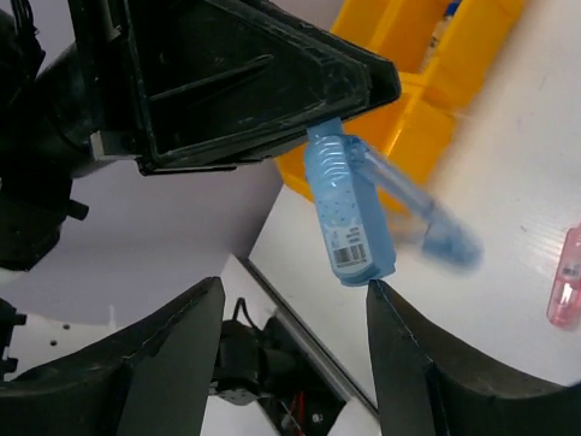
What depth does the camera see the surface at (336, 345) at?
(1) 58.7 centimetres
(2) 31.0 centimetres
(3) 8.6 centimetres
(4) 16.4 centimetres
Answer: 1
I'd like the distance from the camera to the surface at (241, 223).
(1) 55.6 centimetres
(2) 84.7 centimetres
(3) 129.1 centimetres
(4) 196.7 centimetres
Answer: 2
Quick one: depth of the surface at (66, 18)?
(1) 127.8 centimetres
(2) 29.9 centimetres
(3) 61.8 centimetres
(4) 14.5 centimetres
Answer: 3
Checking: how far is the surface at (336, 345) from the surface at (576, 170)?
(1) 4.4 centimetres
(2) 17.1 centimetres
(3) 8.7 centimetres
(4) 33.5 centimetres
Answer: 4
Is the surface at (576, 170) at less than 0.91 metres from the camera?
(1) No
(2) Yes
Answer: 2
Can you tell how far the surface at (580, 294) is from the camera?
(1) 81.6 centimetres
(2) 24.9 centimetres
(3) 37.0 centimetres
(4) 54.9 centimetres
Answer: 3
